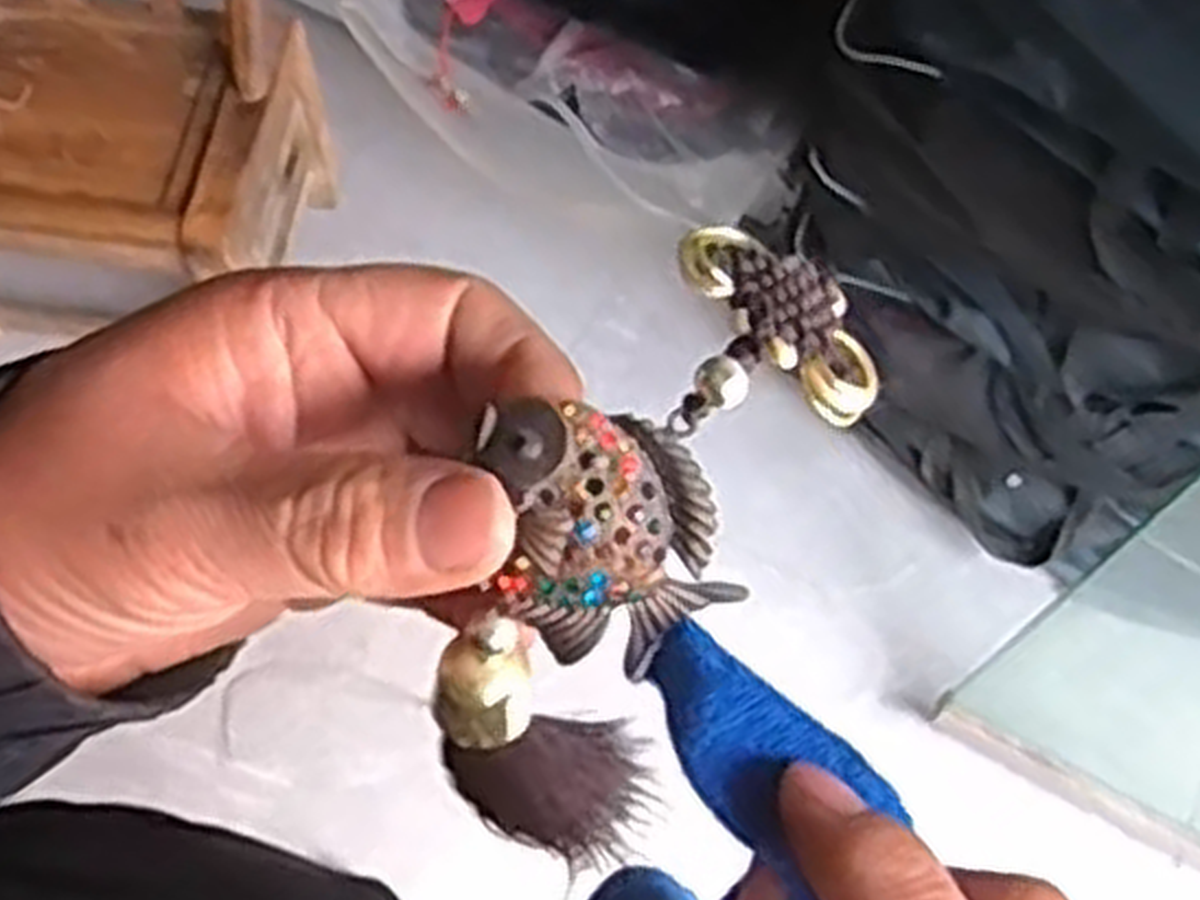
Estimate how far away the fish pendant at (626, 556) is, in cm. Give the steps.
Edge pixels: (807, 257), (484, 824)
Real span: about 12.3 cm
Span in the image = sqrt((807 - 484)^2 + (824 - 257)^2) = 653 px
Focal length: about 1440 px
Depth = focal length * real span / span in the image = 1440 * 12.3 / 653 = 27.1 cm
